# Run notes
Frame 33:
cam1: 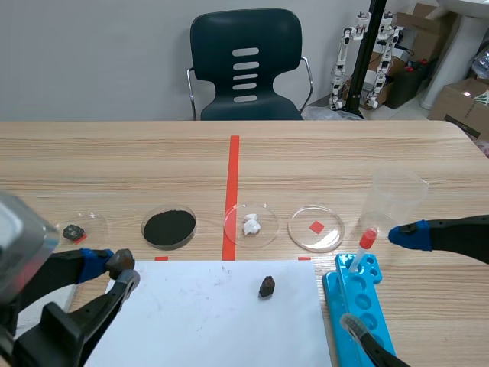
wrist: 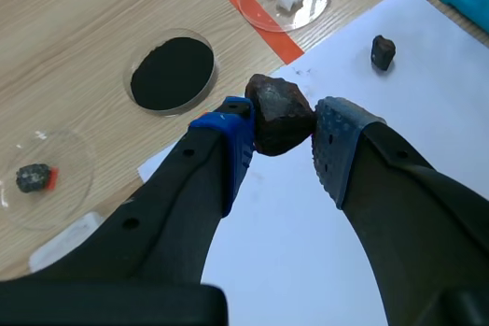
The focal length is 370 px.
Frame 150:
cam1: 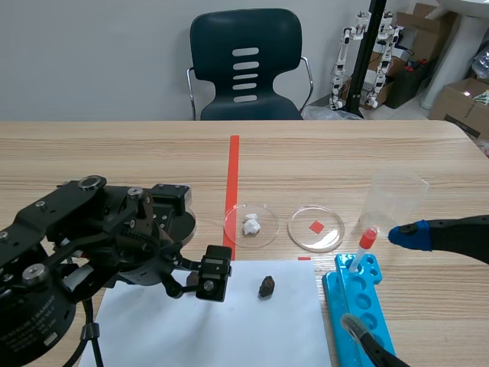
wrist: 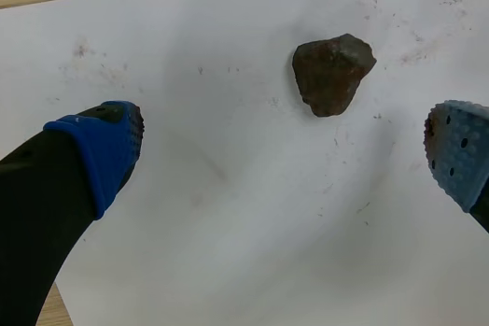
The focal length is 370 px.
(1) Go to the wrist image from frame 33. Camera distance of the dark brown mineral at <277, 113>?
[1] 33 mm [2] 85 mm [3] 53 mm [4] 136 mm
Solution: 4
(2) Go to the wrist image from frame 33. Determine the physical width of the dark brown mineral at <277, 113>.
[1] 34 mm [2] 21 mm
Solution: 2
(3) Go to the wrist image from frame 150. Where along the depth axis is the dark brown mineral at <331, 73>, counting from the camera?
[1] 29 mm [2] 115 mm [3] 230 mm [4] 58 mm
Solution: 2
